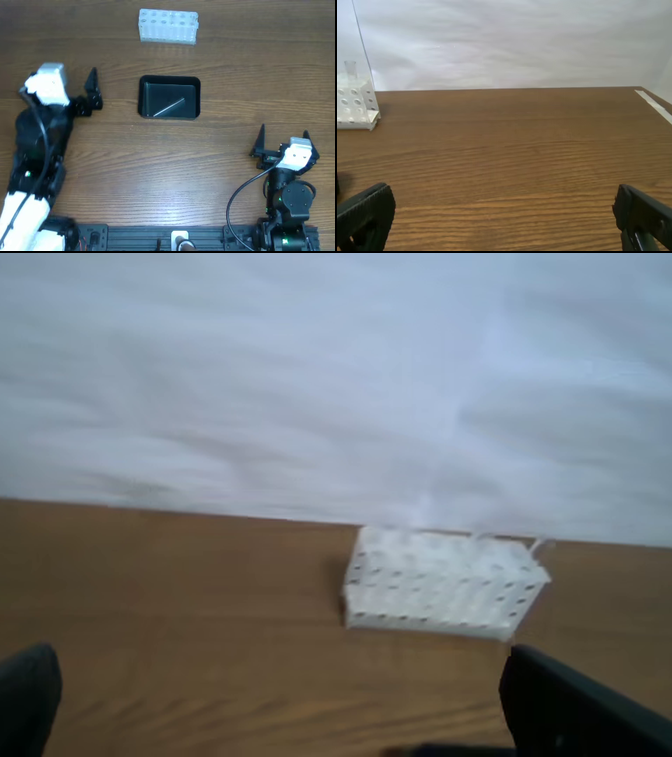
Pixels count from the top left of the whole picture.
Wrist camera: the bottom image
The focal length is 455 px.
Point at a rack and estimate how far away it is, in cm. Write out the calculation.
Pixel: (442, 582)
Endpoints: (344, 577), (540, 592)
Span in pixels = √((540 − 344)² + (592 − 577)²) = 197 px
Actual span ≈ 18.9 cm
Distance from the camera = focal length × actual span ÷ span in pixels = 455 × 18.9 ÷ 197 = 43.7 cm
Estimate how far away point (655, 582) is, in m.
0.61
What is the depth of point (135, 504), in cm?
58.3
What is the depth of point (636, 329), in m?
0.49
